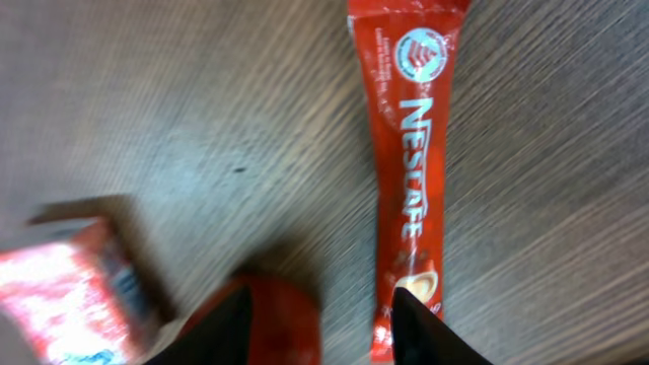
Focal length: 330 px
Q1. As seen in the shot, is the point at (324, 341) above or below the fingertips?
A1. below

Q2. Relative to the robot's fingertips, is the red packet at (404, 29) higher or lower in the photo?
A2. higher

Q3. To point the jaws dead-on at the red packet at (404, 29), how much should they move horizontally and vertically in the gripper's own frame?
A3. right: 2.2 centimetres, up: 7.2 centimetres

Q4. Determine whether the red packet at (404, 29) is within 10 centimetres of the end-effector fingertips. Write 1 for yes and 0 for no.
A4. 1

